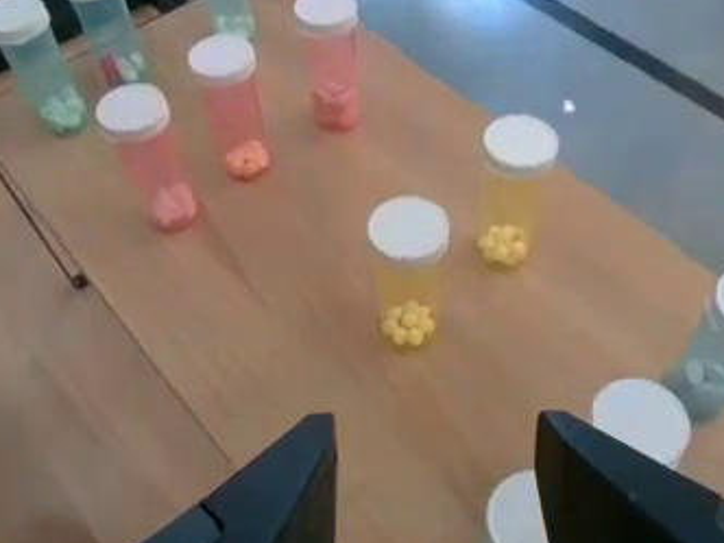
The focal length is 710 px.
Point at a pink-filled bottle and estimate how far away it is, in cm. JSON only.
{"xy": [131, 110], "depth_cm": 26.6}
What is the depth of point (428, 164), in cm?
33.0
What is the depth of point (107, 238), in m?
0.311
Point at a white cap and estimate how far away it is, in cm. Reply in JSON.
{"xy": [640, 413], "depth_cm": 18.8}
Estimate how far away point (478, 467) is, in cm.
25.0
